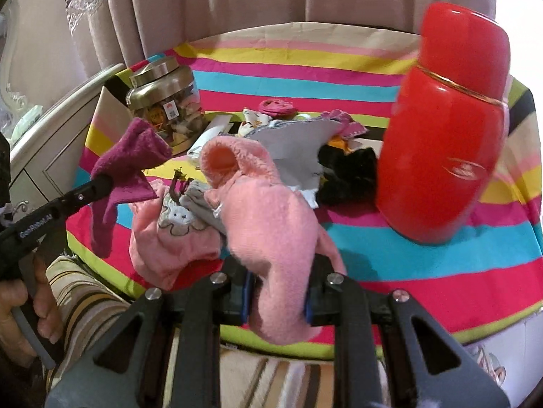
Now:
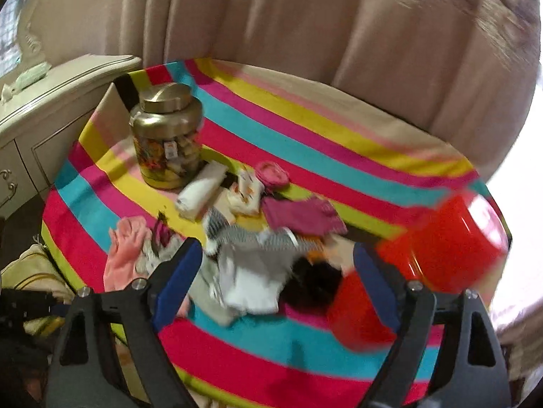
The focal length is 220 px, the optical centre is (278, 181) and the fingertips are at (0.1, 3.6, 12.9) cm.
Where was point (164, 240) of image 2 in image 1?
[183, 190]
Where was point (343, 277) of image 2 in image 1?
[378, 159]
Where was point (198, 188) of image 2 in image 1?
[208, 134]
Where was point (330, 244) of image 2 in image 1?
[356, 146]
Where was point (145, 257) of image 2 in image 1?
[167, 210]
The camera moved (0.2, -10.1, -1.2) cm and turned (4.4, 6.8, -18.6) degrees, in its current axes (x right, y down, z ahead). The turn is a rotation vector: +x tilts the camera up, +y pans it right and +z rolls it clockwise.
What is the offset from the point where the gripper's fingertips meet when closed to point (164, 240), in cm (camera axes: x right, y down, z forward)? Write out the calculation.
Match in image 1: (183, 190)
Lens distortion: too large to triangulate
Depth ≈ 29.6 cm
Right of the camera ≈ -17.5 cm
Down from the camera ≈ 9.1 cm
From the fingertips = (right, down, depth) − fingertips = (-17.5, 9.1, 29.6) − (0.1, 3.6, 12.9) = (-17.6, 5.5, 16.7) cm
Between the fingers? no
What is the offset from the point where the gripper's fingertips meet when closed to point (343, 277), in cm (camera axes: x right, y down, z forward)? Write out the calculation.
Match in image 1: (378, 159)
Lens distortion: too large to triangulate
Depth ≈ 25.8 cm
Right of the camera ≈ 8.5 cm
Down from the camera ≈ 12.5 cm
From the fingertips = (right, down, depth) − fingertips = (8.5, 12.5, 25.8) − (0.1, 3.6, 12.9) = (8.4, 8.9, 12.9) cm
Between the fingers? no
